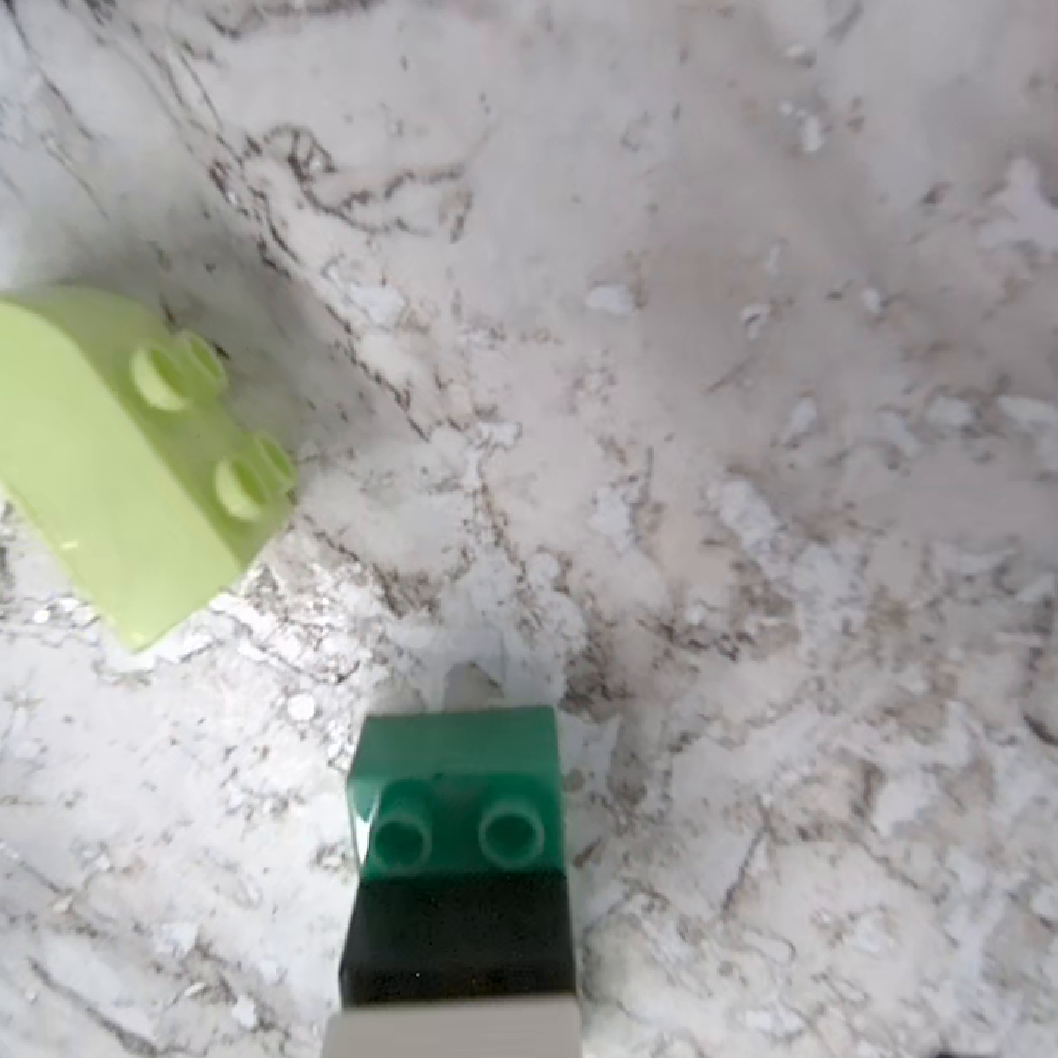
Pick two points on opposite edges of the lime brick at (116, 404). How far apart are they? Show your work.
Actual span ~ 3.3 cm
Edges: (3, 493), (201, 338)
Apparent span = sqrt((201 - 3)**2 + (493 - 338)**2) = 251 px
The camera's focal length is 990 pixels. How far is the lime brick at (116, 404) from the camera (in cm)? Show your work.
Distance = focal length * actual span / apparent span = 990 * 3.3 / 251 = 13.0 cm
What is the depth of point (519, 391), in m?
0.146
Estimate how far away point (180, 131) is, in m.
0.138
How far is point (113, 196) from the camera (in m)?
0.141
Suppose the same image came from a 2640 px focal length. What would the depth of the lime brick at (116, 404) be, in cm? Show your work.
Distance = focal length * actual span / apparent span = 2640 * 3.3 / 251 = 34.7 cm
